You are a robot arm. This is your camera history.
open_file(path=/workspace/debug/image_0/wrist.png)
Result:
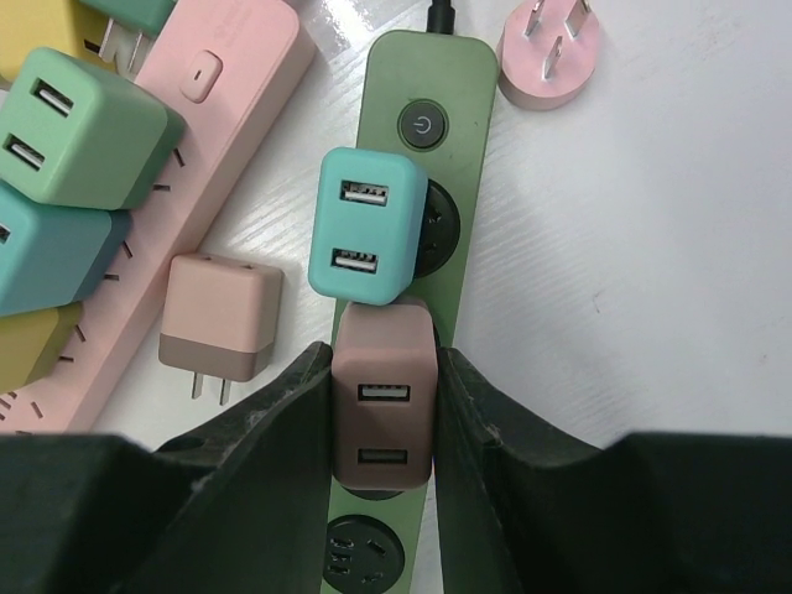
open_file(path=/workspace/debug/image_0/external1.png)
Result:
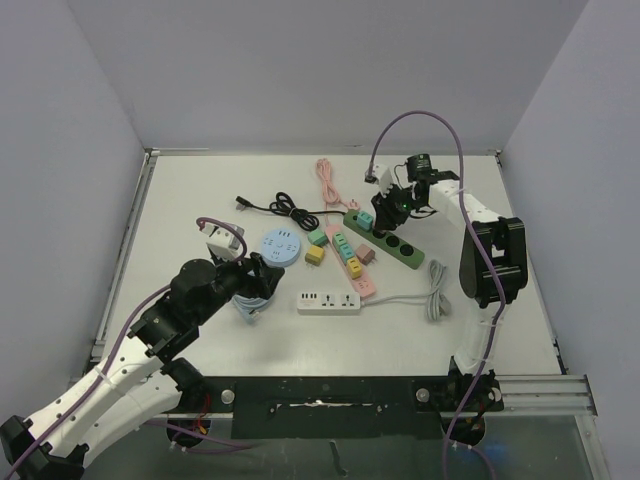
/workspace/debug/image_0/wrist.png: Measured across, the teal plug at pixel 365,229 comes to 2.9 cm.
